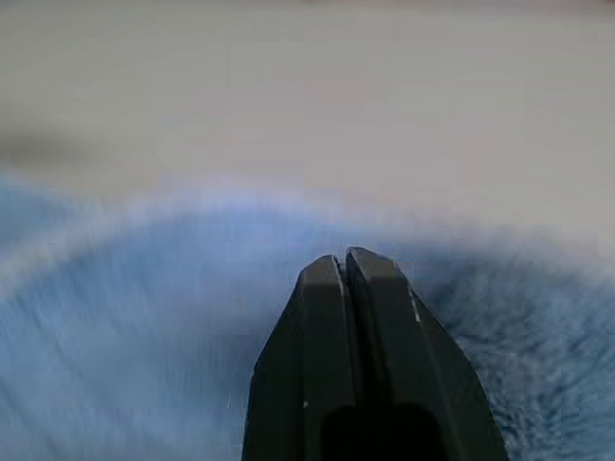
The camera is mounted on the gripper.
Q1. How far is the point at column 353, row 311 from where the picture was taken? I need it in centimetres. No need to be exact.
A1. about 8 cm

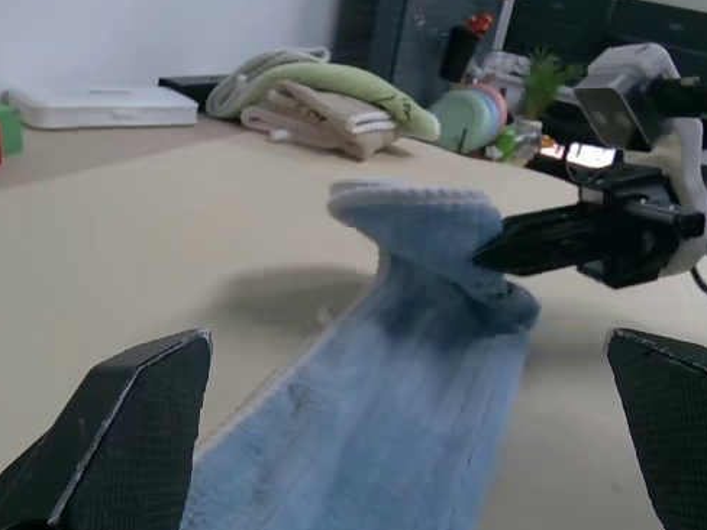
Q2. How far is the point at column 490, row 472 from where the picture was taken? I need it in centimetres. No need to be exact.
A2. about 24 cm

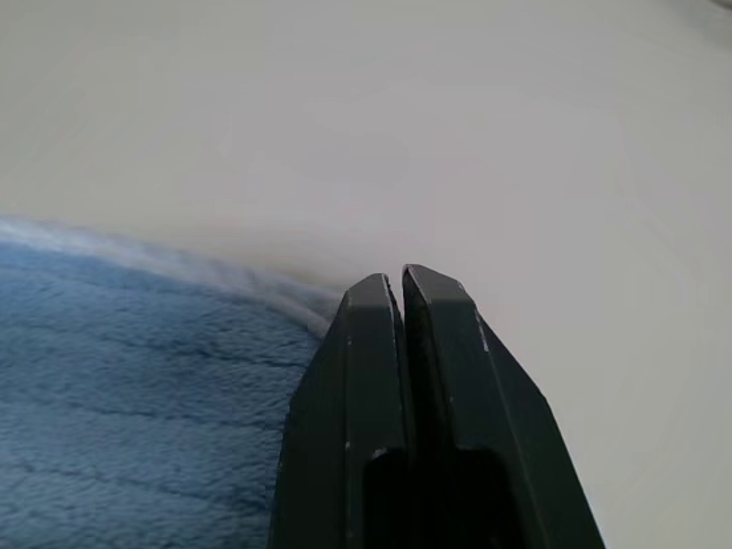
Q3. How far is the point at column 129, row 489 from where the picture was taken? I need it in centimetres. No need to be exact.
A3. about 8 cm

